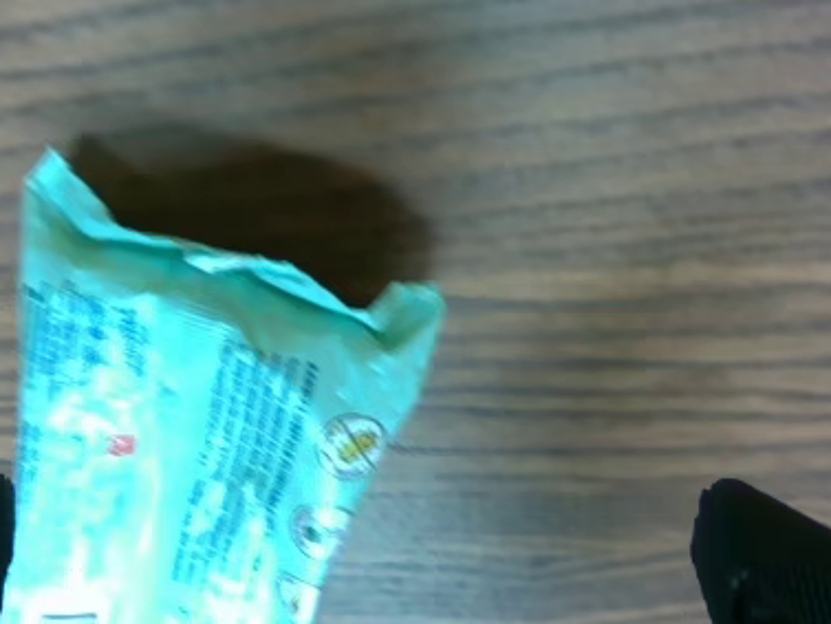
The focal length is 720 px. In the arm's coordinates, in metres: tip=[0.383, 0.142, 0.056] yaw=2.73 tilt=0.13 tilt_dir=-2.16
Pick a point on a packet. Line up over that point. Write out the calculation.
Packet: at (219, 389)
Spot straight below the gripper: (353, 398)
Error right in the image ≈ -0.024 m
Error up in the image ≈ 0.000 m
Image right, in the arm's axes = (cos(yaw), sin(yaw)) = (cos(2.73), sin(2.73)) = (-0.916, 0.400)
Image up, in the arm's axes = (-sin(yaw), cos(yaw)) = (-0.400, -0.916)
Move = error right * image right + error up * image up = -0.024 * (-0.916, 0.400) + 0.000 * (-0.400, -0.916) = (0.022, -0.010) m
Goal = tip + move = (0.383, 0.142) + (0.022, -0.010) = (0.405, 0.132) m
Distance to move = sqrt(0.022^2 + (-0.010)^2) = 0.024 m
Lined up to begin with (within 0.02 m)? 0.024 >= 0.02, so no
